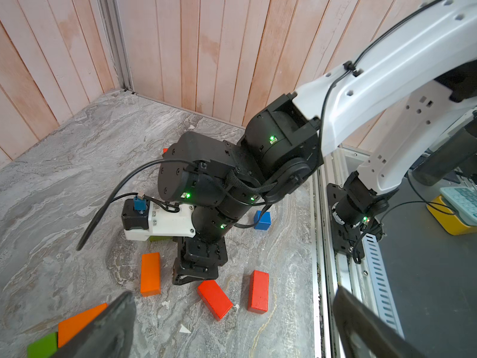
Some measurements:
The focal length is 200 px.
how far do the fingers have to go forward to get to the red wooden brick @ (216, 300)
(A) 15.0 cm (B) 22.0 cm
(A) 15.0 cm
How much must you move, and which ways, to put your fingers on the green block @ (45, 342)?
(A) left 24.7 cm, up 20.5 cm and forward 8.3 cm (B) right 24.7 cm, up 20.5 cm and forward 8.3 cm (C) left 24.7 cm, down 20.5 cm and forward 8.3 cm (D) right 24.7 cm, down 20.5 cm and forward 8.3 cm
(C) left 24.7 cm, down 20.5 cm and forward 8.3 cm
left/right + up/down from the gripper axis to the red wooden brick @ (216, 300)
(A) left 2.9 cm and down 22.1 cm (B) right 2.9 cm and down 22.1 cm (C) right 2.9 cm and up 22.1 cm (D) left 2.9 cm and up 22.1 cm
(A) left 2.9 cm and down 22.1 cm
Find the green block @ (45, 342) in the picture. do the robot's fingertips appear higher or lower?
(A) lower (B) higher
(B) higher
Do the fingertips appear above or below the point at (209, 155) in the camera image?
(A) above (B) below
(B) below
